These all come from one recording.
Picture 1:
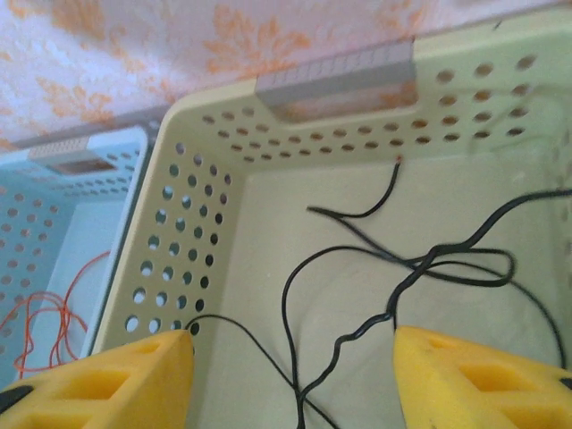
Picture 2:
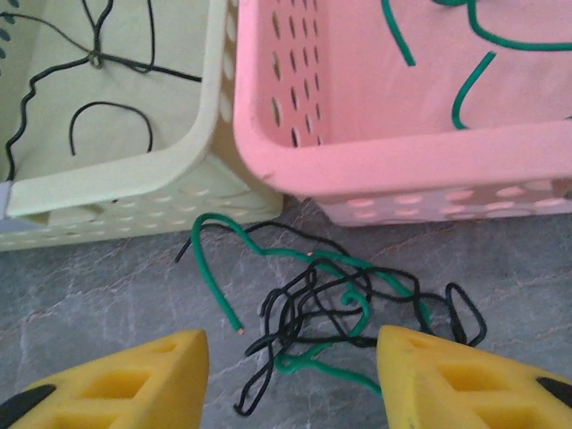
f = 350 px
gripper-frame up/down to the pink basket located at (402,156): Up 5.4 cm
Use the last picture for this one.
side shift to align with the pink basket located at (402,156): Right 2.0 cm
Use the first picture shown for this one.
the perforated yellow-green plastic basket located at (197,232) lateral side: Left
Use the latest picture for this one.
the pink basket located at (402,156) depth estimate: 6.4 cm
